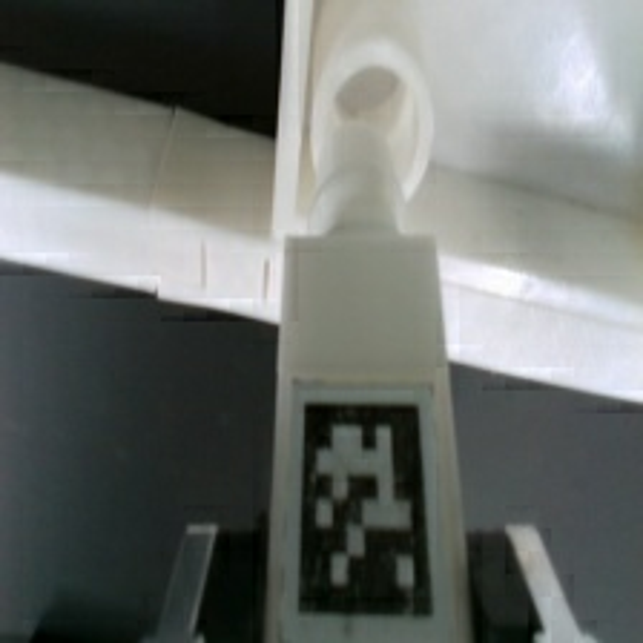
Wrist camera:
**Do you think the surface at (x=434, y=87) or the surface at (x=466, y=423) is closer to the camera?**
The surface at (x=434, y=87)

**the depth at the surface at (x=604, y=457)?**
Roughly 24 cm

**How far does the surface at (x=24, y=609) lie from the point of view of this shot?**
Roughly 33 cm

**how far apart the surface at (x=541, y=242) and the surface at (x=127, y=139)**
Roughly 14 cm

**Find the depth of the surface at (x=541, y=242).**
Roughly 15 cm

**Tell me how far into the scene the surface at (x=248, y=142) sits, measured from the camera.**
Roughly 16 cm

